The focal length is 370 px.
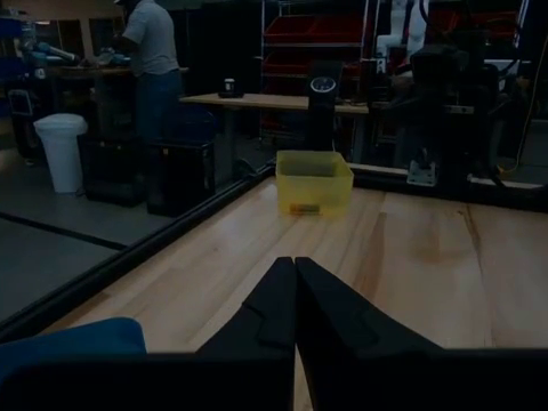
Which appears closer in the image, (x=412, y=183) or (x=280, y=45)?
(x=412, y=183)

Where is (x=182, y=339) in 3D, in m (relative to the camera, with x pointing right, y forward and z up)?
(-0.084, 0.332, -0.122)

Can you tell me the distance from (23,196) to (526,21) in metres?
4.734

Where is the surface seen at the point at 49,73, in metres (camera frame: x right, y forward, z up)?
(-2.149, 3.452, 1.264)

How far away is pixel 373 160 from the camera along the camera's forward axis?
3.456 meters

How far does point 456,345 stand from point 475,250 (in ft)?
0.710

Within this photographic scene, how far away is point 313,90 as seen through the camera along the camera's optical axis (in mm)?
1776

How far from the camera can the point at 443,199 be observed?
2.301ft

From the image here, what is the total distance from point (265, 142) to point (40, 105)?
93.51 inches

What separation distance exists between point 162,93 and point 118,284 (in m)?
2.851

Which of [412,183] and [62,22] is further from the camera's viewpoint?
[62,22]

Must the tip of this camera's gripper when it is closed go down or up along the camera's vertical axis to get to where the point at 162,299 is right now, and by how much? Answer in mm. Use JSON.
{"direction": "down", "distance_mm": 80}

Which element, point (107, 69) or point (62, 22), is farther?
point (62, 22)

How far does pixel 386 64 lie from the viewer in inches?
102.84

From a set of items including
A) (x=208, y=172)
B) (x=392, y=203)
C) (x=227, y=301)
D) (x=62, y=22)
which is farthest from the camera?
(x=62, y=22)

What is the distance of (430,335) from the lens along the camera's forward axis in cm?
34.7

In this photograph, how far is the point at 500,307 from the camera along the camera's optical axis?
38.8 cm

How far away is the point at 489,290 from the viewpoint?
417 millimetres

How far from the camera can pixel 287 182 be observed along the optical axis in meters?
0.588

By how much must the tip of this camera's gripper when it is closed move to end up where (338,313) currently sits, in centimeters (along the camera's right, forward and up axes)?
(0.6, -4.0, 0.0)

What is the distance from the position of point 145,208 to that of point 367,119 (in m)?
1.954

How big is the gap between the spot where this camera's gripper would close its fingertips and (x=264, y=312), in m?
0.041

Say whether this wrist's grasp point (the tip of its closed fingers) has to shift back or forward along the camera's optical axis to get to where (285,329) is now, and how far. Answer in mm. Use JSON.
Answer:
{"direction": "back", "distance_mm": 46}

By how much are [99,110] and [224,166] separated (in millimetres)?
1283

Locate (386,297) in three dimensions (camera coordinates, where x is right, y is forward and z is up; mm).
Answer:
(122, 403, -100)

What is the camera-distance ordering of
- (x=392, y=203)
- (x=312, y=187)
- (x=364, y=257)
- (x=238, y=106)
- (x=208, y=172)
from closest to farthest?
(x=364, y=257) < (x=312, y=187) < (x=392, y=203) < (x=208, y=172) < (x=238, y=106)

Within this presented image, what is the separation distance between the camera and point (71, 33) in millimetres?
4736
